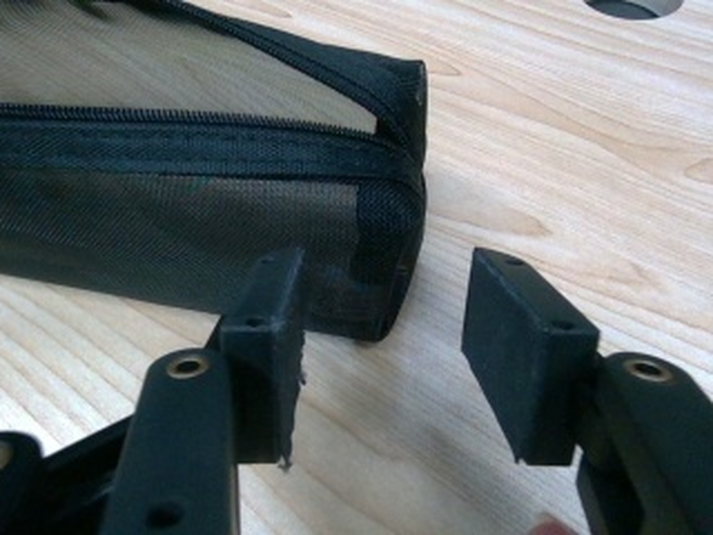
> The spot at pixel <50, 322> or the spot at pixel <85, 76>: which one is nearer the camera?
the spot at pixel <50, 322>
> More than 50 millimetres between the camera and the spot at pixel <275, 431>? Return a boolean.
true
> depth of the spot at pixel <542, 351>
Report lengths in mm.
74 millimetres
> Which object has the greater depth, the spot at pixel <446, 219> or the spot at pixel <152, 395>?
the spot at pixel <446, 219>
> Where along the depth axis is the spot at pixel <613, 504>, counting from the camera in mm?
64 millimetres
